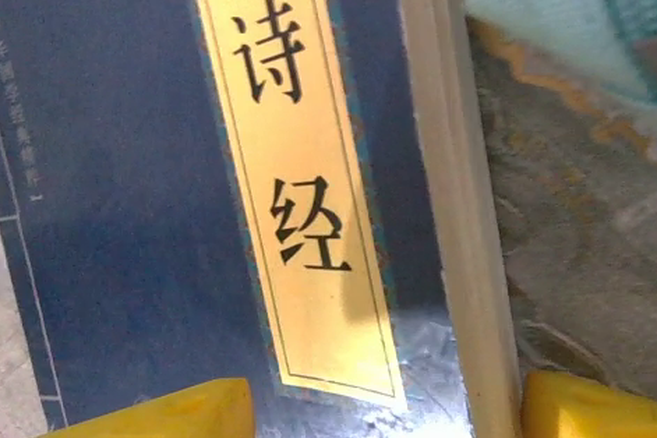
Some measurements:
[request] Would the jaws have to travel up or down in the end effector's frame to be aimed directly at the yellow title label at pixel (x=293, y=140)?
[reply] up
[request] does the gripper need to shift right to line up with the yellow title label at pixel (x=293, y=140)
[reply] No
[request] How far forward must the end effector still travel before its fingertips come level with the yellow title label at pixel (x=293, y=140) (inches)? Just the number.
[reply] 0.6
